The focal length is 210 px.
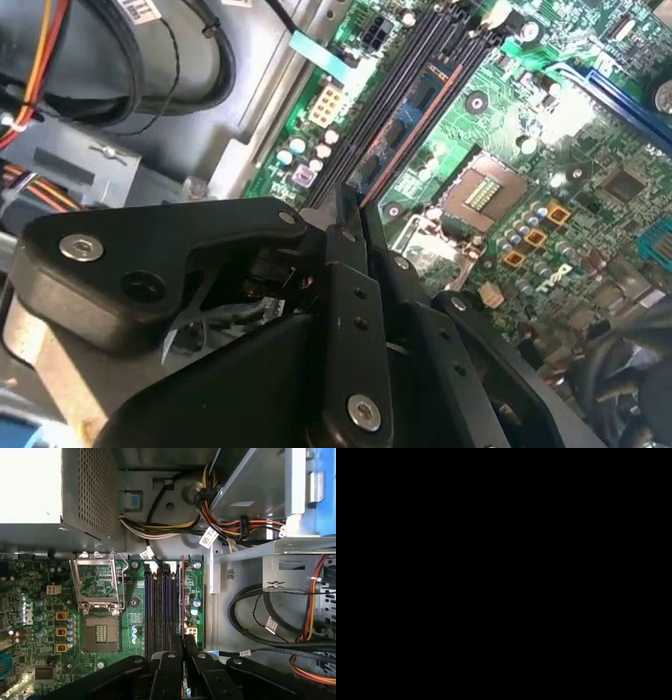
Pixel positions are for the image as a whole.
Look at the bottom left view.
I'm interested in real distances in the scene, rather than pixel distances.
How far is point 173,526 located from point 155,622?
0.113 meters

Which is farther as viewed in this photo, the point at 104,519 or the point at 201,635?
the point at 201,635

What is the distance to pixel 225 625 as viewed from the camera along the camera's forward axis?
0.848ft

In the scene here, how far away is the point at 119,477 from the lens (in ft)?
0.720

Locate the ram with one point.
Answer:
(182, 600)

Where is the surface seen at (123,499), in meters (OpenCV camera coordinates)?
(-0.051, -0.087, 0.237)

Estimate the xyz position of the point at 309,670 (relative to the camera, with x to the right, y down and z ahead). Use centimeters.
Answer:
(17.5, 11.7, 25.6)

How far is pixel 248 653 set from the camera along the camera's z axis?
0.236 meters

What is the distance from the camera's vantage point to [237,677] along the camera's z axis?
0.100 m

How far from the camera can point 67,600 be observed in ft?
0.783

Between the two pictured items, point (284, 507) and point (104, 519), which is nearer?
point (104, 519)

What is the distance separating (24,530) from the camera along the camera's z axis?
0.373 ft

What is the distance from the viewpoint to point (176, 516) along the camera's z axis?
24.9 cm

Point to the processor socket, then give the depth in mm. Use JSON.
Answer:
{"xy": [97, 604], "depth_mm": 234}

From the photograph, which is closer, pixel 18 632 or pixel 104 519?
pixel 104 519

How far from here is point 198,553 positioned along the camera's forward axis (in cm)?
25.1

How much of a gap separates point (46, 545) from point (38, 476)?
10.0 cm

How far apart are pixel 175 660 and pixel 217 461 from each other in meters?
0.163

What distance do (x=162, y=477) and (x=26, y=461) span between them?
0.175 m
